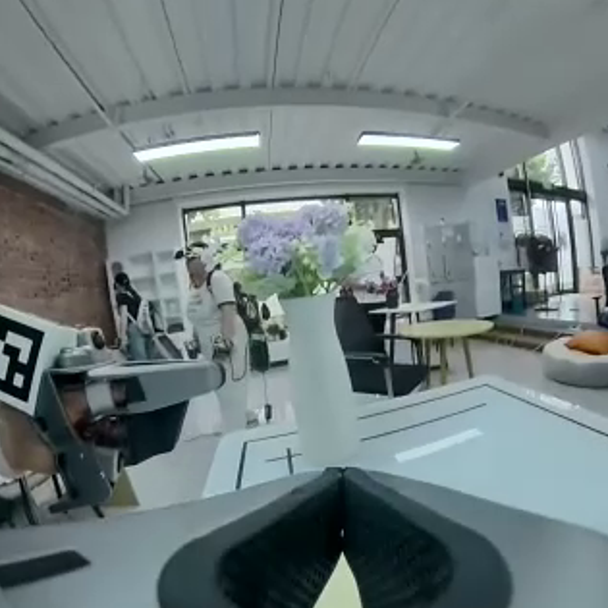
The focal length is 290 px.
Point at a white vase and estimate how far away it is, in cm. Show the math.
Location: (323, 398)
Edges: (292, 384), (348, 377)
Span in pixels = sqrt((348 - 292)**2 + (384 - 377)**2) = 56 px
Actual span ~ 7.6 cm
Depth = focal length * actual span / span in pixels = 290 * 7.6 / 56 = 39.4 cm
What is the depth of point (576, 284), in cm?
499.2
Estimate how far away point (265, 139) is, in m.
3.061
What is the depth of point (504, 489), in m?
0.284
